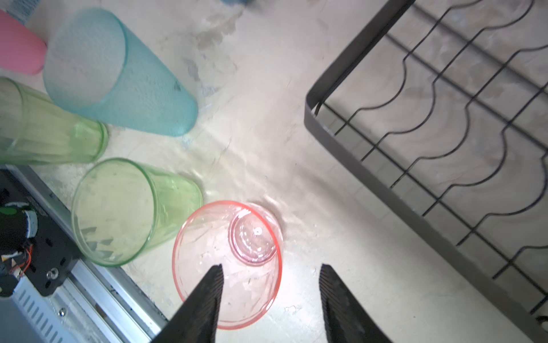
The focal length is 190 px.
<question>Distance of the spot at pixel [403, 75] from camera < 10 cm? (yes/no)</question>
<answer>no</answer>
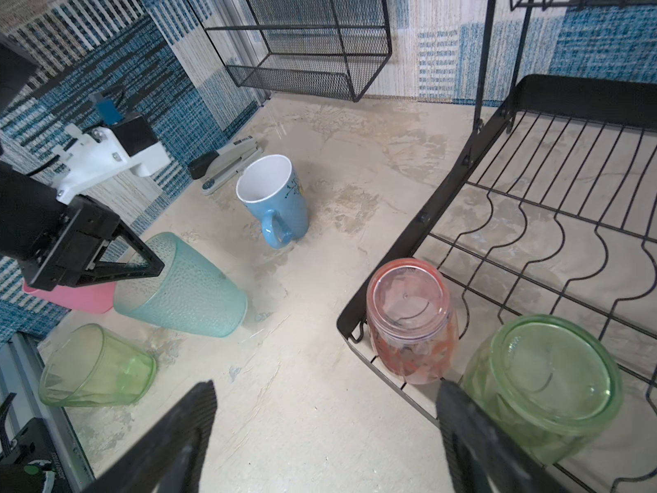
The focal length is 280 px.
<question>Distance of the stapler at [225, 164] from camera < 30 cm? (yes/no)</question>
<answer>no</answer>
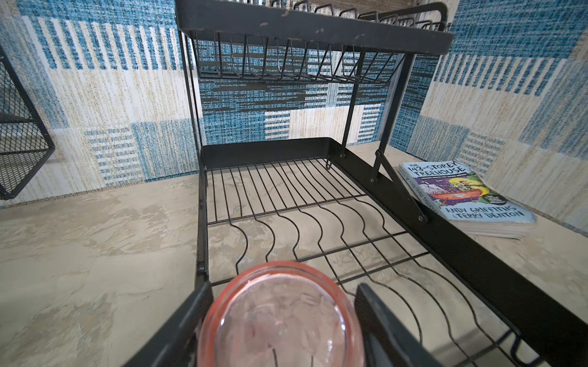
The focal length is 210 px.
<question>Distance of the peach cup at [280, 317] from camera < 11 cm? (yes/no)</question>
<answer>yes</answer>
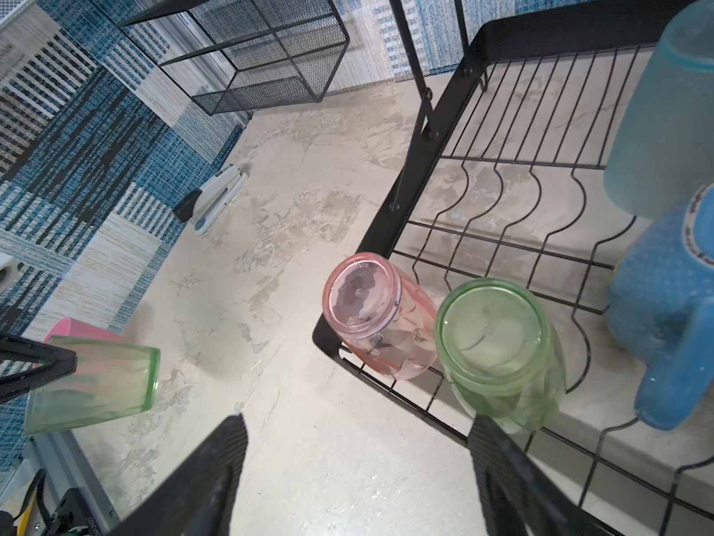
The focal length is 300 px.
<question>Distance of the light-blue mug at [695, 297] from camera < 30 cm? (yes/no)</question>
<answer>yes</answer>
